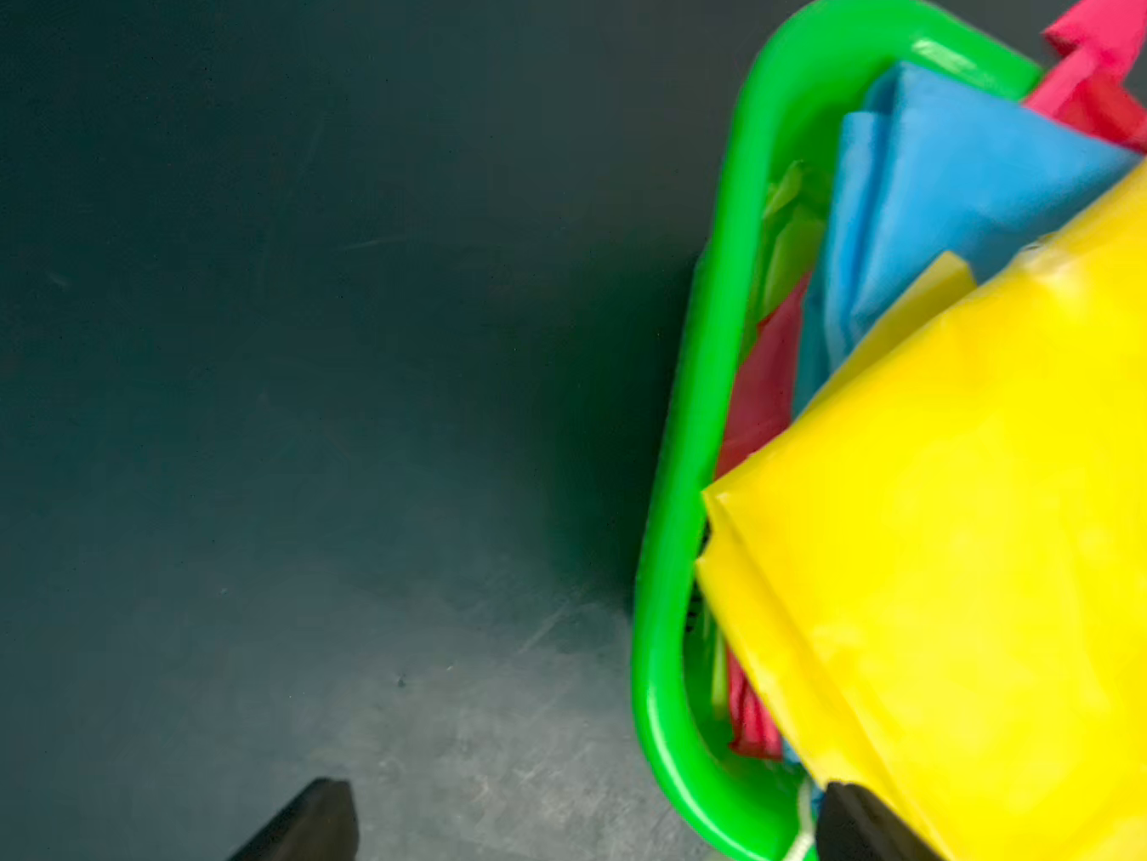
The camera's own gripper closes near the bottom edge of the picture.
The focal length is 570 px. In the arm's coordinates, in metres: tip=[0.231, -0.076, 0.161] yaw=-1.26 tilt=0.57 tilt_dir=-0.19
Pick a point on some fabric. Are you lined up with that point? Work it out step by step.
Fabric: at (1030, 567)
Where the gripper would land: (484, 636)
Offset right in the image ≈ 0.136 m
Offset up in the image ≈ 0.033 m
Image right, in the arm's axes = (cos(yaw), sin(yaw)) = (cos(-1.26), sin(-1.26)) = (0.306, -0.952)
Image up, in the arm's axes = (-sin(yaw), cos(yaw)) = (0.952, 0.306)
Move = offset right × image right + offset up × image up = 0.136 × (0.306, -0.952) + 0.033 × (0.952, 0.306) = (0.073, -0.119) m
Goal = tip + move = (0.231, -0.076) + (0.073, -0.119) = (0.304, -0.195) m
Distance to move = √(0.073² + (-0.119)²) = 0.140 m
Lined up (within 0.02 m)? 0.140 ≥ 0.02, so no
